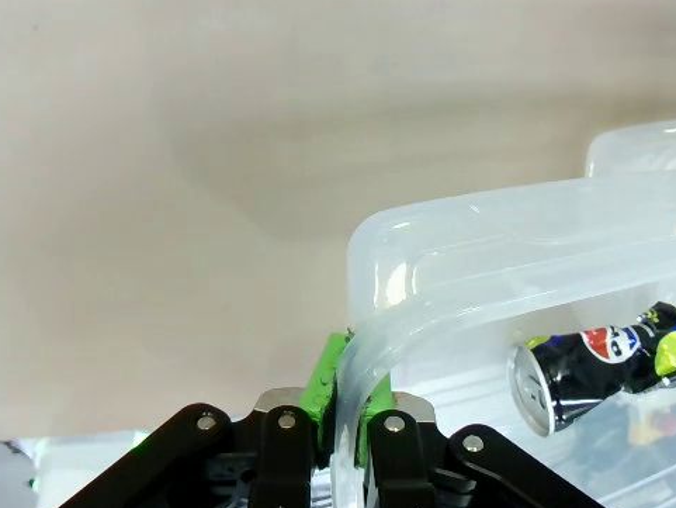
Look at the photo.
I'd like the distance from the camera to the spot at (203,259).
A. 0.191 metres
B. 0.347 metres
B
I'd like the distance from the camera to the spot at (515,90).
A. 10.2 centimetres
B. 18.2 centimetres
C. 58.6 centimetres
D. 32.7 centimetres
D
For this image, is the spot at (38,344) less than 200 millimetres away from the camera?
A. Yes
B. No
B
